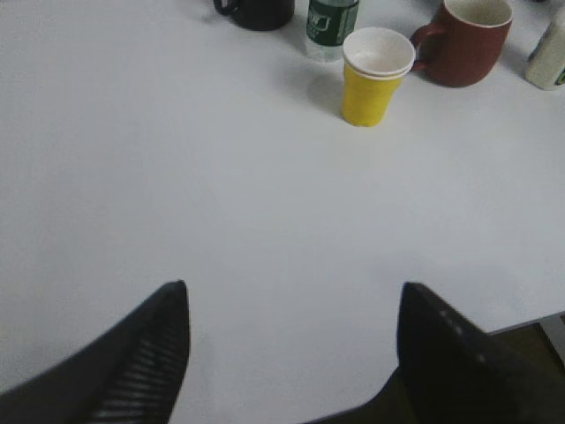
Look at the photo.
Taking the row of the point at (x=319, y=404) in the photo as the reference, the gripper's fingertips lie above it.
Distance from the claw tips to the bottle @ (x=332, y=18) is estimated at 0.45 m.
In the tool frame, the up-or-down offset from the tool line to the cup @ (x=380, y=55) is 0.05 m up.
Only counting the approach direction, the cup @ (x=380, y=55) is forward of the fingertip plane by 0.39 m.
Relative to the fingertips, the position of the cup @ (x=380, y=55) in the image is higher.
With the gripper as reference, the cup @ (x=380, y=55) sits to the right.
